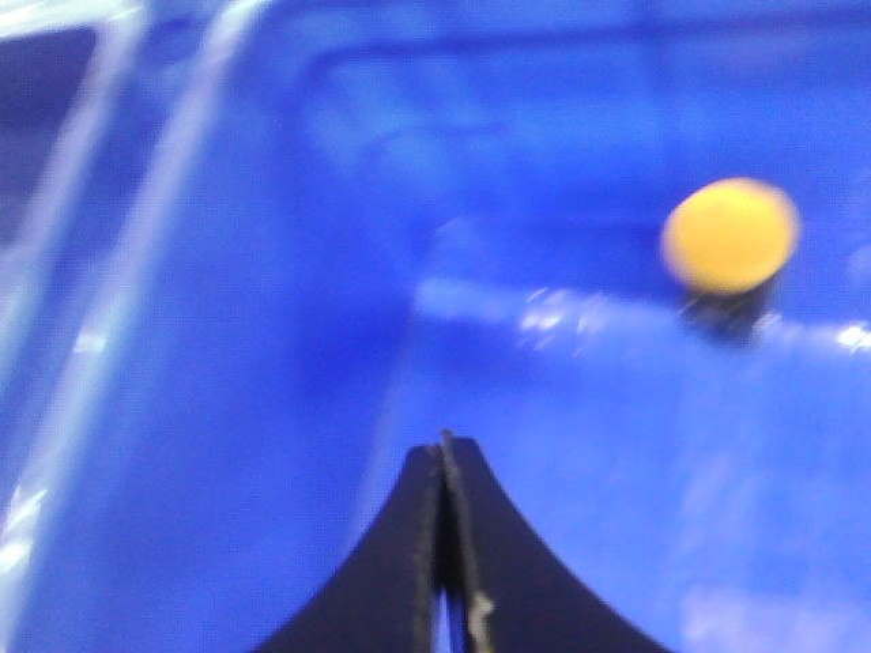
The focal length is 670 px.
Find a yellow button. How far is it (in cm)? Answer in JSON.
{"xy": [730, 234], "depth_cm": 23.3}
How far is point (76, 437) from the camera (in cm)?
20.4
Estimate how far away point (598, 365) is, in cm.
31.4
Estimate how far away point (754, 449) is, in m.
0.278
